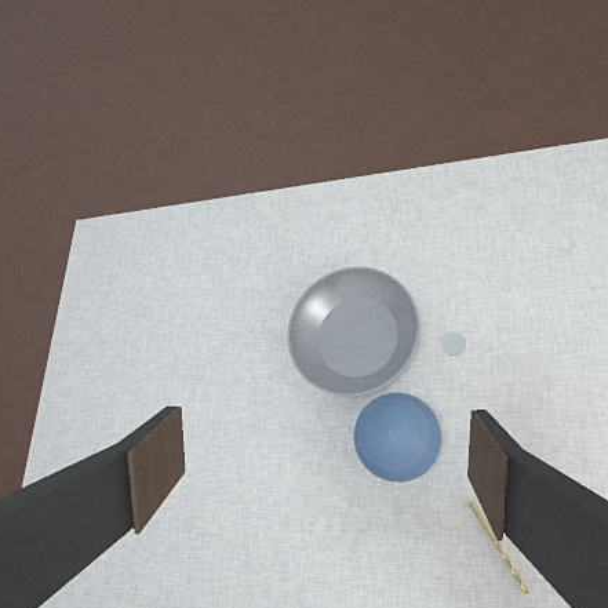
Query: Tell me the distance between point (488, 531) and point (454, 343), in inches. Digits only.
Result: 5.8
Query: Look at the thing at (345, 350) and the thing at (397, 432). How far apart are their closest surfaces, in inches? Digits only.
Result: 0.4
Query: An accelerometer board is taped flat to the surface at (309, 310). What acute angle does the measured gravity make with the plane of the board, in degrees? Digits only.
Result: 41
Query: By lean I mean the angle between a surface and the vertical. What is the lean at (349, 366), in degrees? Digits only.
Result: 90
